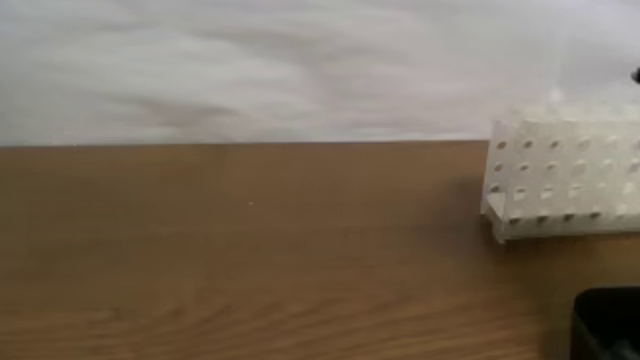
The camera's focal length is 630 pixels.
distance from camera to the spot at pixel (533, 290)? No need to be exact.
about 42 cm
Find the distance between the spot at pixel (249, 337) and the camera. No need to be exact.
about 38 cm
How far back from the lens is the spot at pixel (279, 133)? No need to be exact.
about 64 cm
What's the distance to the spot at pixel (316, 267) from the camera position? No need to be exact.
about 44 cm
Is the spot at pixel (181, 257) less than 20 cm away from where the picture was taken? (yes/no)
no
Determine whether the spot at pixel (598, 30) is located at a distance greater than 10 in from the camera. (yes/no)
yes
